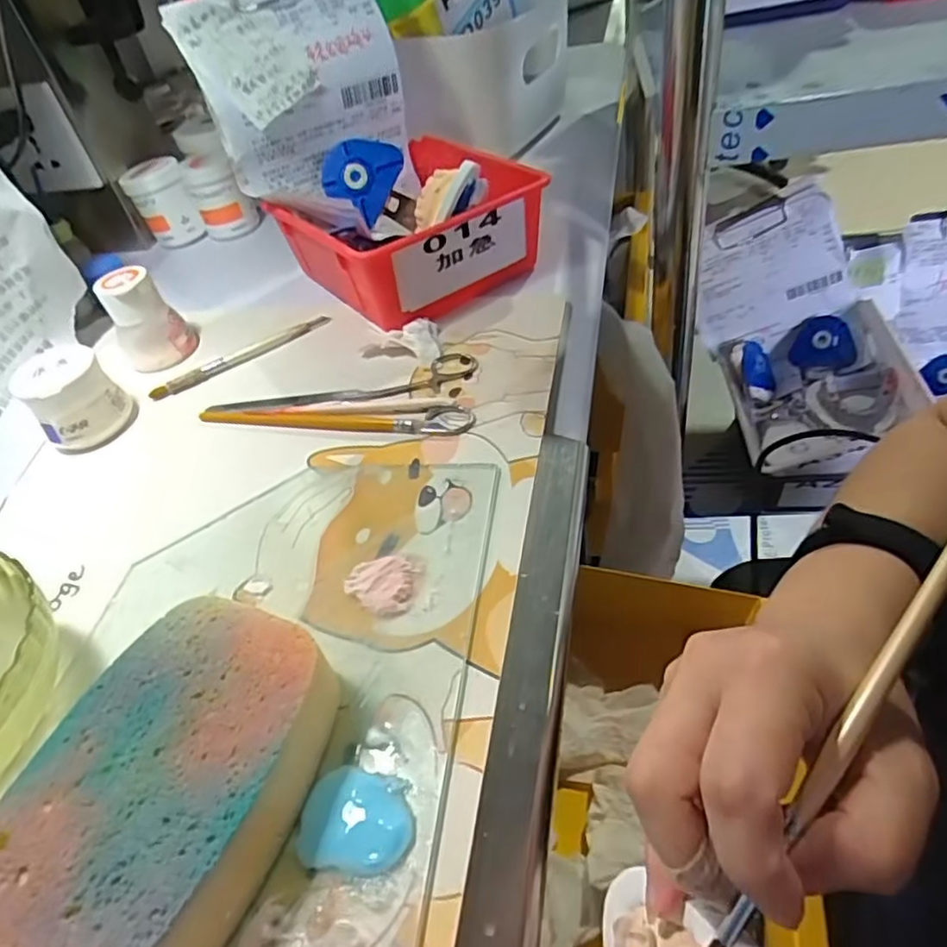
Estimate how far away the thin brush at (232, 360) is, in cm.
45.7
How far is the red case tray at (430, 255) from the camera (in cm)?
48.4
